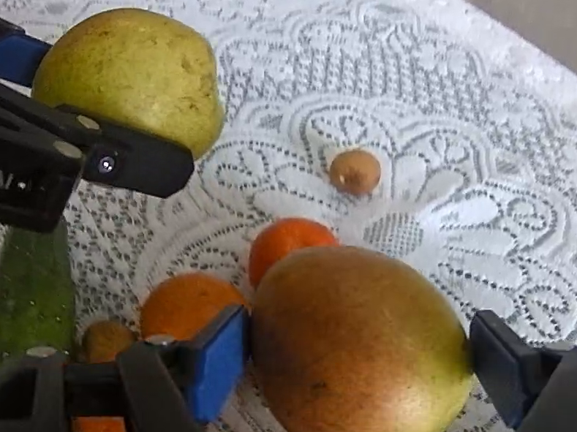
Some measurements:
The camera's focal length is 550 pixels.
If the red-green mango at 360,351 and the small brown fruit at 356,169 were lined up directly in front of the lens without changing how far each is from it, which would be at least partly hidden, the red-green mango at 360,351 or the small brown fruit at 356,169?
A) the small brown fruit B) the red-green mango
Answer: A)
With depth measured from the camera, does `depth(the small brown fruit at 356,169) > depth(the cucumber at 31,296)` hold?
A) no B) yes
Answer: B)
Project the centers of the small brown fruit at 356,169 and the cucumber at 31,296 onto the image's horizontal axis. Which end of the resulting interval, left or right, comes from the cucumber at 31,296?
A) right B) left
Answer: B)
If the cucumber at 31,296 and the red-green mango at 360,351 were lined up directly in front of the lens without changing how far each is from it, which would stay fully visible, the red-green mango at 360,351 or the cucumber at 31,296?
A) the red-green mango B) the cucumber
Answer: A)
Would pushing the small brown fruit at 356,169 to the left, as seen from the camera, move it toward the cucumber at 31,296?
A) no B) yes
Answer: B)
